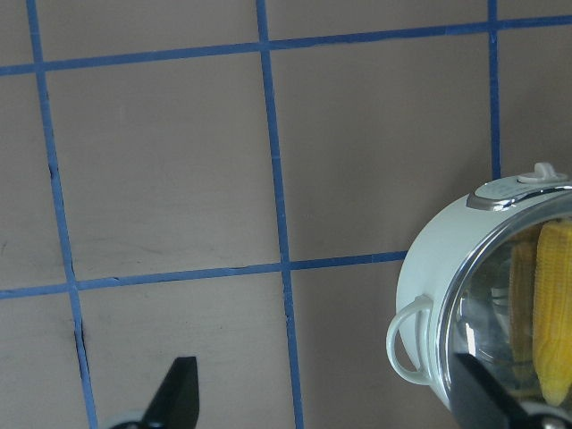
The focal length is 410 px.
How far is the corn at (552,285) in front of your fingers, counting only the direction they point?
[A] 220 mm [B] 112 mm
[A]
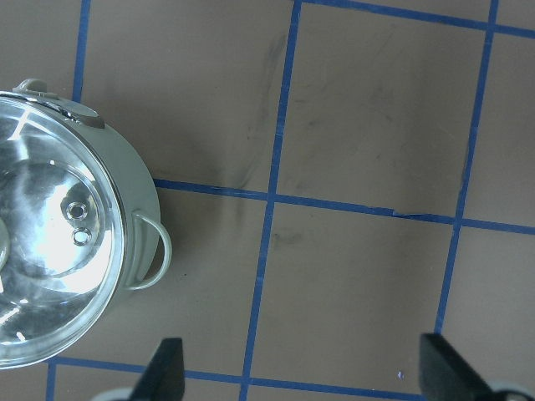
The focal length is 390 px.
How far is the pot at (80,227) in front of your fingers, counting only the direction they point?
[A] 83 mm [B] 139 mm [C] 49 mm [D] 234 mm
[D]
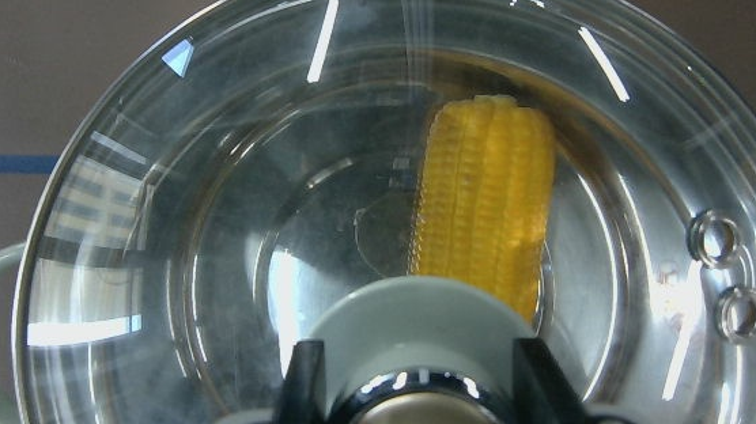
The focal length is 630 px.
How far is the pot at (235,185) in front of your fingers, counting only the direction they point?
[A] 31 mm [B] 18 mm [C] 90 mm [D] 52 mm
[C]
